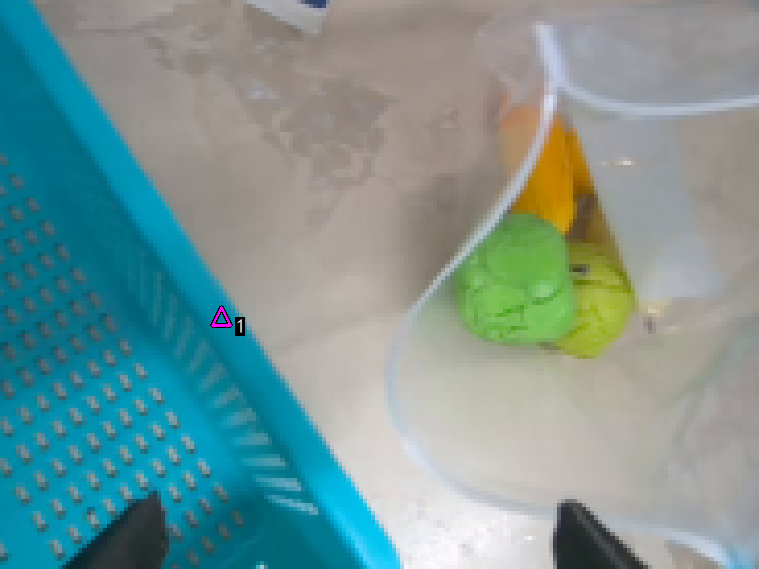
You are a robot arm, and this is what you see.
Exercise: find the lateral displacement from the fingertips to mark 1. left: 47 mm
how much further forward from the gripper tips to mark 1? 78 mm
